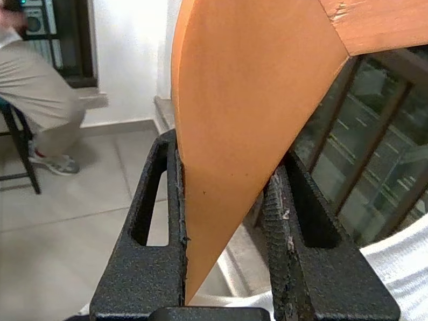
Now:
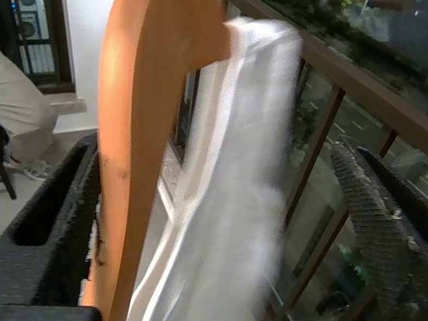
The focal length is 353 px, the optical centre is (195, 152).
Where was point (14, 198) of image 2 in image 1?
[38, 193]
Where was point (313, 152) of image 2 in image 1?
[370, 146]
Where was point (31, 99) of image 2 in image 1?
[61, 93]
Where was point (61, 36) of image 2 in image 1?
[84, 30]
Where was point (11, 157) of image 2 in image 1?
[35, 152]
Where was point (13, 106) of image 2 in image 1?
[44, 100]
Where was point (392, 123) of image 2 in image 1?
out of view
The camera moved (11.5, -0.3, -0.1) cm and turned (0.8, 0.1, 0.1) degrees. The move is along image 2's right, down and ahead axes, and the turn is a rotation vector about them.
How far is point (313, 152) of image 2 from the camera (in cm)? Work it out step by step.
Match in image 1: (370, 146)
Lens distortion: small
Corrected for the turn = (370, 146) rotated by (-0.8, -0.1, -0.1) degrees = (369, 151)
Disparity in x = 369 - 313 = 56 px
Pixels from centre = 369 - 195 = 174 px
Depth = (focal length * move right - pixels from centre * move ahead) / disparity = (353 * 11.5 - 174 * (-0.1)) / 56 = (4059.5 - (-17.4)) / 56 = 4076.9 / 56 = 72.8 cm
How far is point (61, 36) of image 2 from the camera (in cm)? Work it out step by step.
Match in image 1: (84, 30)
Lens distortion: small
Corrected for the turn = (84, 30) rotated by (-0.8, -0.1, -0.1) degrees = (84, 36)
Disparity in x = 84 - 61 = 23 px
Pixels from centre = 84 - 195 = -111 px
Depth = (focal length * move right - pixels from centre * move ahead) / disparity = (353 * 11.5 - (-111) * (-0.1)) / 23 = (4059.5 - 11.1) / 23 = 4048.4 / 23 = 176.0 cm
